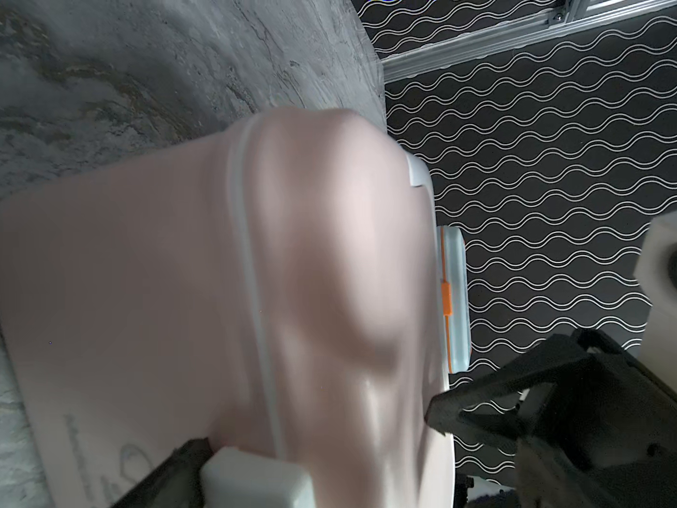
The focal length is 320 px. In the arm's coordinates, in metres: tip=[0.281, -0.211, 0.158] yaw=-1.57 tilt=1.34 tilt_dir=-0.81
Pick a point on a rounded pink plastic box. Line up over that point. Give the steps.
Rounded pink plastic box: at (136, 302)
Going straight down, the gripper lands at: (367, 458)
Gap right in the picture ≈ -0.030 m
Gap up in the picture ≈ 0.042 m
Picture right, in the arm's axes = (cos(yaw), sin(yaw)) = (cos(-1.57), sin(-1.57)) = (0.001, -1.000)
Picture up, in the arm's axes = (-sin(yaw), cos(yaw)) = (1.000, 0.001)
Move = gap right · picture right + gap up · picture up = -0.030 · (0.001, -1.000) + 0.042 · (1.000, 0.001) = (0.042, 0.030) m
Target = tip + move = (0.281, -0.211) + (0.042, 0.030) = (0.323, -0.181) m
Distance to move = √(0.042² + 0.030²) = 0.052 m
Lined up to begin with (within 0.02 m)? 0.052 ≥ 0.02, so no
